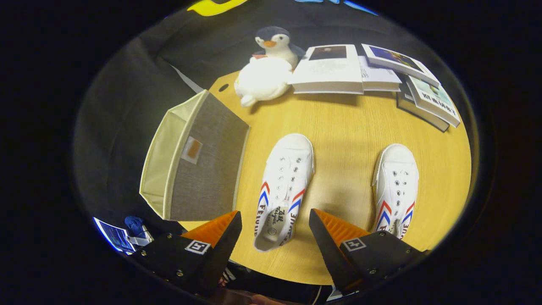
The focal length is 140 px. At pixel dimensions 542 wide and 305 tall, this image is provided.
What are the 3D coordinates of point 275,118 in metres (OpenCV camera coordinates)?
(-0.002, -0.117, 0.350)

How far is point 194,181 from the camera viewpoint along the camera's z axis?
20.2 cm

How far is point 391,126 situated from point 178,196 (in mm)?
436

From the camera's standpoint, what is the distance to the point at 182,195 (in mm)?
176

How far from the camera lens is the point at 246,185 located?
1.022ft

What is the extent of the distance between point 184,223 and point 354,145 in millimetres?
558

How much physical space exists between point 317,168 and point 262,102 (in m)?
0.281

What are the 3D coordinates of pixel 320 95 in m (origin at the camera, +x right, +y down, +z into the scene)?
(0.118, -0.188, 0.320)

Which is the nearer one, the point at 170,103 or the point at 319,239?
the point at 319,239

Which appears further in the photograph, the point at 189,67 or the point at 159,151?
the point at 189,67

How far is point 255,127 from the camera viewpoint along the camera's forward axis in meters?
0.366

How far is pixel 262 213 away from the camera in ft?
0.684

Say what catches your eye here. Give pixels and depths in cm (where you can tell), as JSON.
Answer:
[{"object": "storage box", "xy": [198, 164], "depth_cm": 21.1}, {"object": "table", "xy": [347, 131], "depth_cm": 26.2}, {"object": "penguin toy", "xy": [288, 52]}, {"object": "books", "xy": [372, 76], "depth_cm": 20.9}]

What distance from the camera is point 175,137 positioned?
1.051 ft

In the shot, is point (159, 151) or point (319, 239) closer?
point (319, 239)

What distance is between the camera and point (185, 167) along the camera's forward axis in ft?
0.610

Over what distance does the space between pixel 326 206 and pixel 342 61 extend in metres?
0.379

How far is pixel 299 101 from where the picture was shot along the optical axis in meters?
0.340
